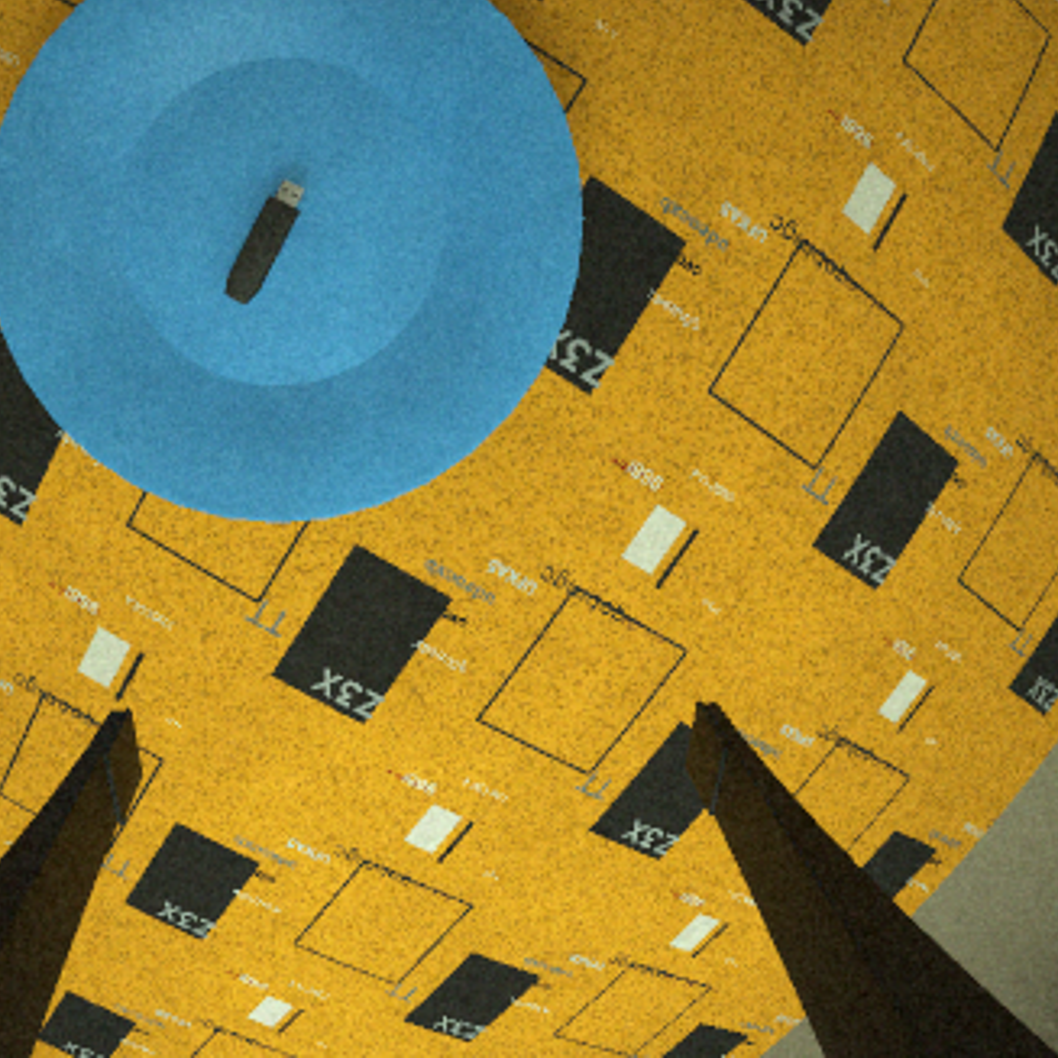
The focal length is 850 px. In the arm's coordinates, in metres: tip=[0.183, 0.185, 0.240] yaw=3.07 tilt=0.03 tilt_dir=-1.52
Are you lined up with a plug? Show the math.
Plug: pixel (263, 244)
Where the gripper would land: (406, 507)
Error right in the image: about -0.046 m
Error up in the image: about 0.092 m
Image right, in the arm's axes = (cos(yaw), sin(yaw)) = (cos(3.07), sin(3.07)) = (-0.997, 0.072)
Image up, in the arm's axes = (-sin(yaw), cos(yaw)) = (-0.072, -0.997)
Move = error right * image right + error up * image up = -0.046 * (-0.997, 0.072) + 0.092 * (-0.072, -0.997) = (0.039, -0.095) m
Target = tip + move = (0.183, 0.185) + (0.039, -0.095) = (0.222, 0.090) m
Distance to move = sqrt(0.039^2 + (-0.095)^2) = 0.103 m
Lined up (within 0.02 m)? 0.103 >= 0.02, so no
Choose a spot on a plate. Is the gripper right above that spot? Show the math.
Plate: pixel (373, 250)
Where the gripper would land: (406, 507)
Error right in the image: about -0.010 m
Error up in the image: about 0.088 m
Image right, in the arm's axes = (cos(yaw), sin(yaw)) = (cos(3.07), sin(3.07)) = (-0.997, 0.072)
Image up, in the arm's axes = (-sin(yaw), cos(yaw)) = (-0.072, -0.997)
Move = error right * image right + error up * image up = -0.010 * (-0.997, 0.072) + 0.088 * (-0.072, -0.997) = (0.004, -0.088) m
Target = tip + move = (0.183, 0.185) + (0.004, -0.088) = (0.187, 0.097) m
Distance to move = sqrt(0.004^2 + (-0.088)^2) = 0.088 m
Lined up (within 0.02 m)? 0.088 >= 0.02, so no
